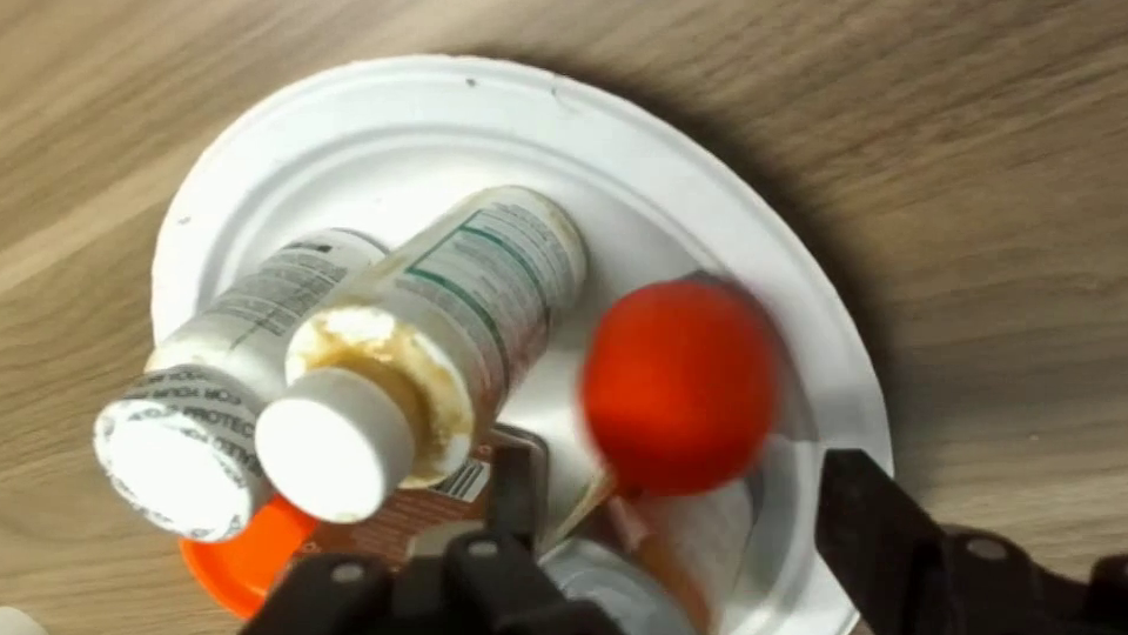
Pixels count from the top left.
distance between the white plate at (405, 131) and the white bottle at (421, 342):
7 centimetres.
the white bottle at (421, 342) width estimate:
4 centimetres.
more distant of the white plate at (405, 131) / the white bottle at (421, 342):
The white plate.
